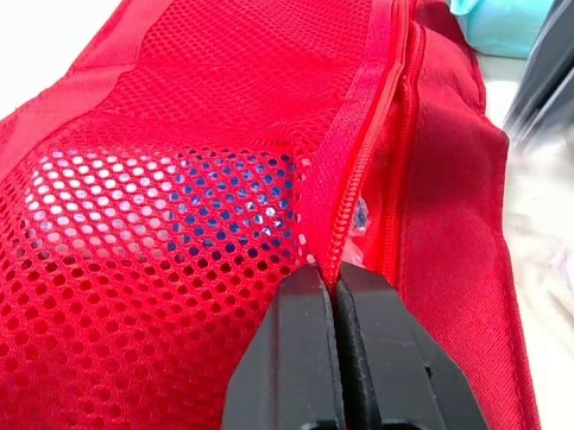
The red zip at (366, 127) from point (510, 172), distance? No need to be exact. Approximately 63 millimeters.
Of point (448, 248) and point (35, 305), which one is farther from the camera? Point (448, 248).
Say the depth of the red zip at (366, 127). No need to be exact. Approximately 141 millimeters.
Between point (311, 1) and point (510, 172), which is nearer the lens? Point (510, 172).
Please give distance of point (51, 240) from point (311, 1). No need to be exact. Approximately 158 millimeters.
